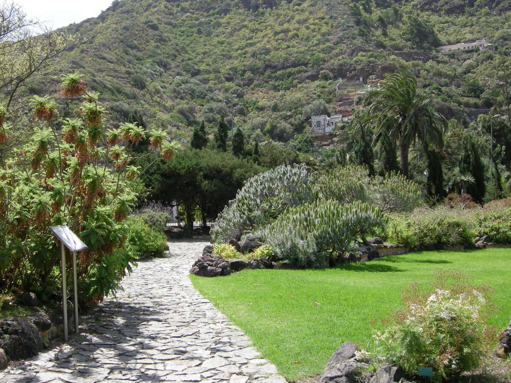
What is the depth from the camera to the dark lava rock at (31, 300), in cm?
689.8
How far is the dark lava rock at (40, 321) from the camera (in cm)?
630.1
